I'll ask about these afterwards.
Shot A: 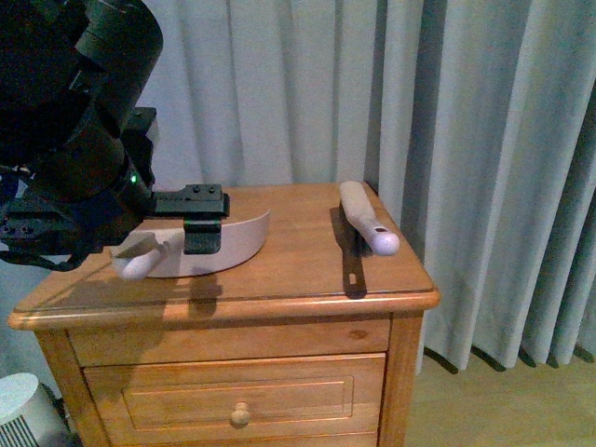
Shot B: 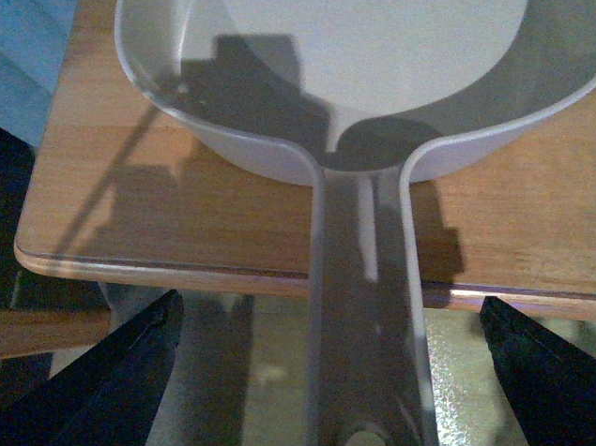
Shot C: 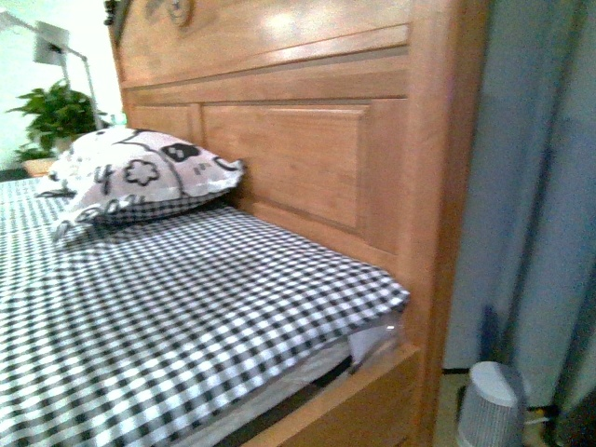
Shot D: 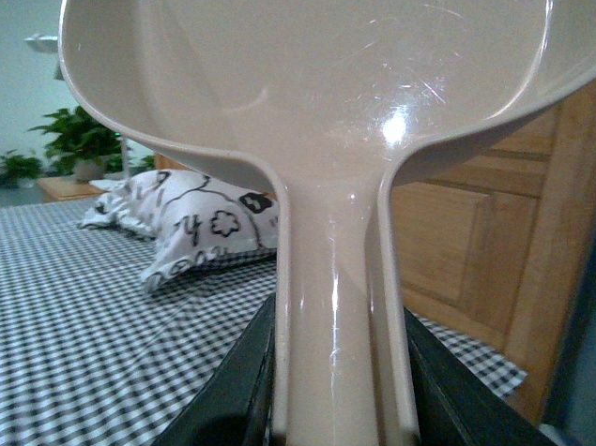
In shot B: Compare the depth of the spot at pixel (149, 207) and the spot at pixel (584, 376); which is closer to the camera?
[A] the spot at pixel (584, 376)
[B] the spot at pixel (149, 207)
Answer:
[A]
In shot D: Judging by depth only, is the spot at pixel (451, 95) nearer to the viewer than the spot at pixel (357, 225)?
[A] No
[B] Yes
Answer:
[A]
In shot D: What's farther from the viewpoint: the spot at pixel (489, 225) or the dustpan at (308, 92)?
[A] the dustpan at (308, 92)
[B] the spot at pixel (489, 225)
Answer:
[B]
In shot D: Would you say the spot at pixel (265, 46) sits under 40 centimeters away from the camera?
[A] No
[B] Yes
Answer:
[B]
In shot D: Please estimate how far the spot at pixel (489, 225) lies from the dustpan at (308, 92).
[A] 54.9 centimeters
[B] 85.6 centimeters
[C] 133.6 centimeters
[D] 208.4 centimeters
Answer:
[A]
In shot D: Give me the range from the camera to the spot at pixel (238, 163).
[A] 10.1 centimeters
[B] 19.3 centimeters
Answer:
[A]
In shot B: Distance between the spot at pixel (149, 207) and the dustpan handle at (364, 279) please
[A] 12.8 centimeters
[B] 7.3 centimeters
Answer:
[A]
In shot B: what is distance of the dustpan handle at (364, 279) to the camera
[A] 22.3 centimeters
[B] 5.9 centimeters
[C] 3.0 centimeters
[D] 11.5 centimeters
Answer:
[D]
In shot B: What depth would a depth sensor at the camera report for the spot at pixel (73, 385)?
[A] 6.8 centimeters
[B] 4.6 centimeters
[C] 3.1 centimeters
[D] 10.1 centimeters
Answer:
[A]
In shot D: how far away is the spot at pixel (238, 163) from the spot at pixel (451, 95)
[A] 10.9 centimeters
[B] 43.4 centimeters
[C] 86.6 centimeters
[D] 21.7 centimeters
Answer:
[A]
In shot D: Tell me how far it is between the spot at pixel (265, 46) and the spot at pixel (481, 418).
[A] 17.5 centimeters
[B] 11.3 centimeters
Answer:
[A]
